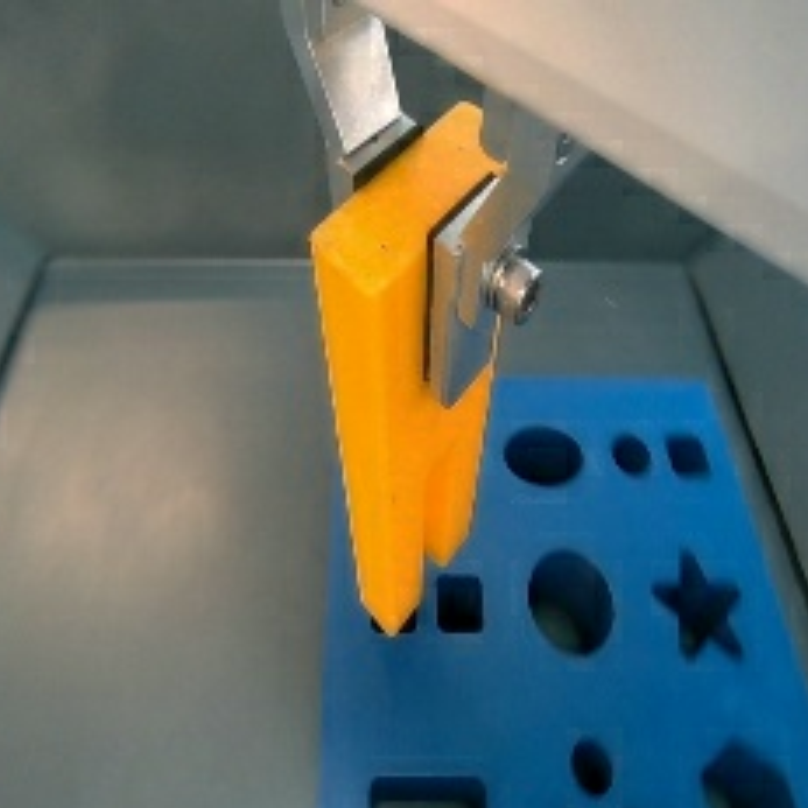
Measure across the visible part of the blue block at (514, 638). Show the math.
Actual size ~ 22.7 cm
Opposite edges: (327, 638), (788, 638)
Size in the image = 788 - 327 = 461 px
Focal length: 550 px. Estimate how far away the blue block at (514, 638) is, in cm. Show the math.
Depth = focal length * actual size / size in the image = 550 * 22.7 / 461 = 27.1 cm
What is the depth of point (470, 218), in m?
0.112
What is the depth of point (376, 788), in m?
0.248
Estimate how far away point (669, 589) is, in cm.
28.0
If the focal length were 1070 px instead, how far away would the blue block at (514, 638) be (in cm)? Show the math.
Depth = focal length * actual size / size in the image = 1070 * 22.7 / 461 = 52.7 cm
